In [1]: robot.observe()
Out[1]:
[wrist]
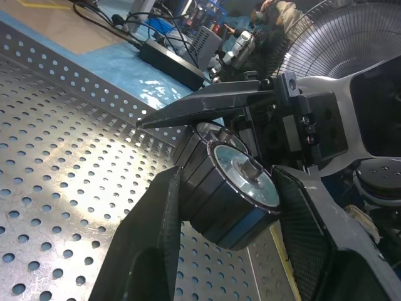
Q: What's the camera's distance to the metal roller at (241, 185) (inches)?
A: 3.4
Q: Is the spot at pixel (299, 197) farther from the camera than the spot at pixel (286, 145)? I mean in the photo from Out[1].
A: no
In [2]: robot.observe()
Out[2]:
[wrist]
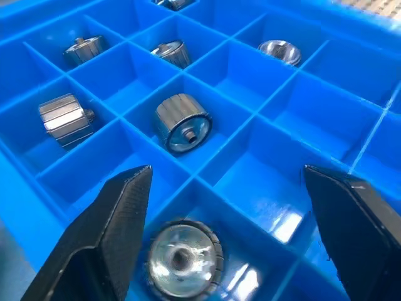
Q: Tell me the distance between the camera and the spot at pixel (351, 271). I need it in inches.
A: 2.7
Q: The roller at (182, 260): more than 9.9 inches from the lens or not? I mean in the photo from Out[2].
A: no
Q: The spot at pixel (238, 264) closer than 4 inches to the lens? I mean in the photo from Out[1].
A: no
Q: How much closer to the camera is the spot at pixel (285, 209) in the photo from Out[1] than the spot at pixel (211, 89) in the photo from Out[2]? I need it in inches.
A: 2.5
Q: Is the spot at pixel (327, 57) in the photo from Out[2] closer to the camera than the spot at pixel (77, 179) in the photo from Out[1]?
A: yes
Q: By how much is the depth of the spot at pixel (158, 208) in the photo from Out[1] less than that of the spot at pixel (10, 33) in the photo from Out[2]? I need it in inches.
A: 4.0
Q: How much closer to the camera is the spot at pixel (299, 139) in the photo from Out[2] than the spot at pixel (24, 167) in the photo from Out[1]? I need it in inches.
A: 2.6
